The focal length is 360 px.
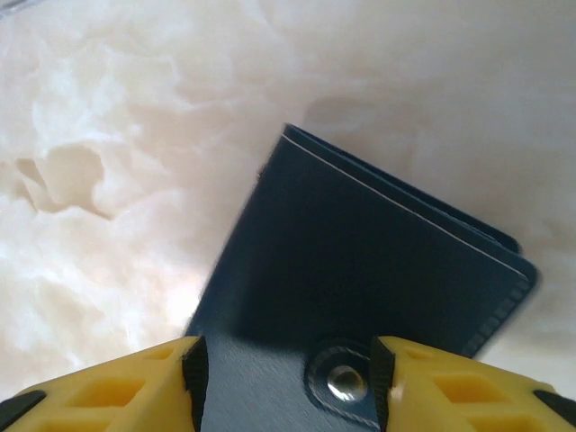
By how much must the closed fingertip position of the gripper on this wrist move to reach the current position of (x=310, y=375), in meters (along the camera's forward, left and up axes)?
(0.008, -0.006, -0.010)

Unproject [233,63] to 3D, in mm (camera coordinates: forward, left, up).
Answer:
(109, 17, 49)

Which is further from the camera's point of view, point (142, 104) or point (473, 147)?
point (142, 104)

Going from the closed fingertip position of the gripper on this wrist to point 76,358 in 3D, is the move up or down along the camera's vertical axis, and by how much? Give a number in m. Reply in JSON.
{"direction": "down", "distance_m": 0.024}

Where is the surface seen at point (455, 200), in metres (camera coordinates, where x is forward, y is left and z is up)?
(0.101, -0.048, 0.006)

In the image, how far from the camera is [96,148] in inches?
5.00

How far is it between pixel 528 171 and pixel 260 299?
0.271ft

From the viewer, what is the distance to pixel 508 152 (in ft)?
0.32

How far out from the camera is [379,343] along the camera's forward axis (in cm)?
8.5

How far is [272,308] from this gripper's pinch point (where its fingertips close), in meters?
0.01

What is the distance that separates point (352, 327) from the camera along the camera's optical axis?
0.317 feet

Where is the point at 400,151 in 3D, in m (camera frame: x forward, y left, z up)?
(0.103, -0.033, 0.020)

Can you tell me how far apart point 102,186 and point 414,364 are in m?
0.12

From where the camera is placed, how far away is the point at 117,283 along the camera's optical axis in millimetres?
136

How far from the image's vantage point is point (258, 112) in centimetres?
11.1

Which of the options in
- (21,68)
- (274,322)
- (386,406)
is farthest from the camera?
(21,68)

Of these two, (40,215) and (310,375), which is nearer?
(310,375)

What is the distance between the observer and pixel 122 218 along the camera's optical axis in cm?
13.0

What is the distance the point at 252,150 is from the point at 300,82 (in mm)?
25

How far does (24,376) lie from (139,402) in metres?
0.14

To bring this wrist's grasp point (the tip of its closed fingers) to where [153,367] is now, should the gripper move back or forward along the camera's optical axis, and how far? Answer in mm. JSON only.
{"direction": "back", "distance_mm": 21}

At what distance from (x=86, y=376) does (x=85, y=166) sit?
0.09m

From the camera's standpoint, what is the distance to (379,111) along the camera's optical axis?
0.10 meters

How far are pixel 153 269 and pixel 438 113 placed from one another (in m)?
0.11

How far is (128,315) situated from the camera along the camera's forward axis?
0.14 metres

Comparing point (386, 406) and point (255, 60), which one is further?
point (255, 60)

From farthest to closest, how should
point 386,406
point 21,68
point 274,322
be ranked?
point 21,68 > point 274,322 > point 386,406
